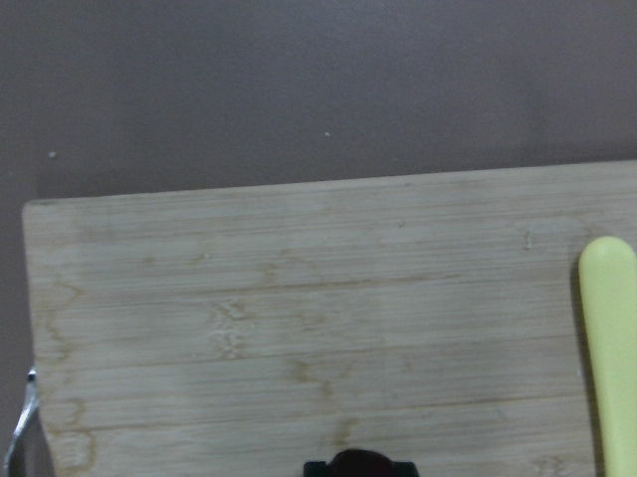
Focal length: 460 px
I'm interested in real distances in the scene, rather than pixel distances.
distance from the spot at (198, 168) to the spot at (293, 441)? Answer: Around 11.7 centimetres
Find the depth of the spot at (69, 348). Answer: Around 18.2 centimetres
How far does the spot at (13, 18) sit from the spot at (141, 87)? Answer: Around 6.0 centimetres
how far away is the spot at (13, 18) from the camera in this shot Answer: Around 18.6 centimetres
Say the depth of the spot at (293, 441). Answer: Around 18.4 centimetres
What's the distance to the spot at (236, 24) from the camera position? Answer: Around 18.8 centimetres
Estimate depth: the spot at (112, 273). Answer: Around 18.2 centimetres
